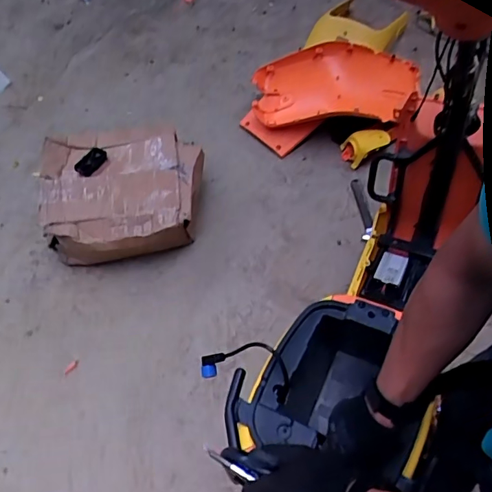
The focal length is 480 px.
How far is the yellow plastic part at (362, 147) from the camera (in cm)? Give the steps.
Endpoints: (343, 160), (384, 130)
Real span ≈ 18.8 cm
Apparent span = √((384 − 343)² + (160 − 130)²) = 51 px
Depth = focal length × real span ÷ apparent span = 480 × 18.8 ÷ 51 = 176.9 cm
